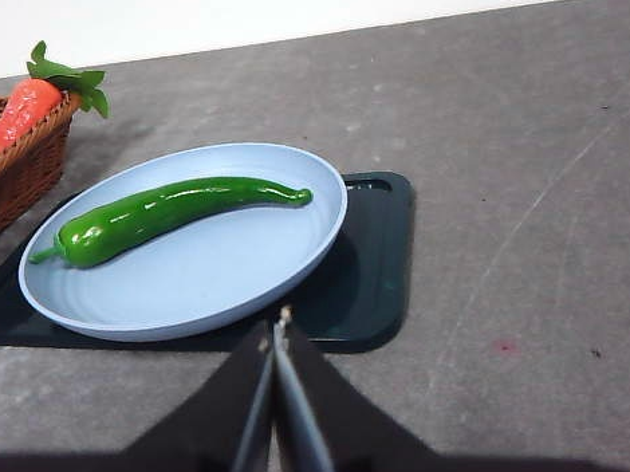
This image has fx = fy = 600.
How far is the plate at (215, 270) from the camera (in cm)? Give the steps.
True size ≈ 18.9 cm
Edge pixels: (25, 297), (345, 190)
Apparent size = √((345 - 25)² + (297 - 190)²) = 337 px
Depth = focal length · true size / apparent size = 600 · 18.9 / 337 = 33.6 cm
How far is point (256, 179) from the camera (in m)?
0.40
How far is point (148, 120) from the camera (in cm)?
61.3
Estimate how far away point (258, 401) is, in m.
0.10
